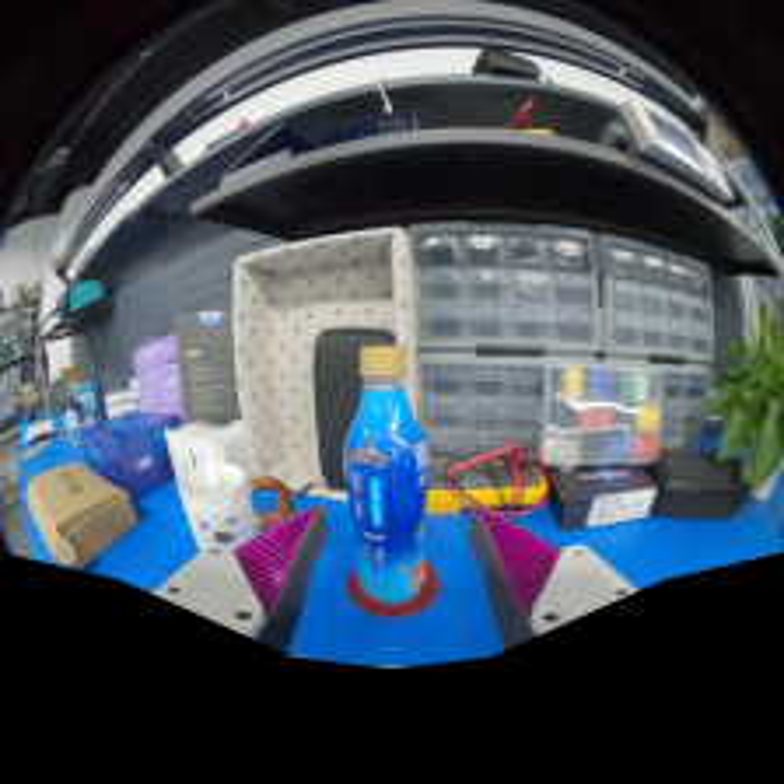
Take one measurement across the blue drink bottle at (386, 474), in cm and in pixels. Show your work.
Real size: about 5.5 cm
Edge pixels: (348, 474), (428, 474)
Size in pixels = 428 - 348 = 80 px
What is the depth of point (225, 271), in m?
0.70
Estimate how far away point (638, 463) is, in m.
0.32
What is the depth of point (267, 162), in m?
0.34
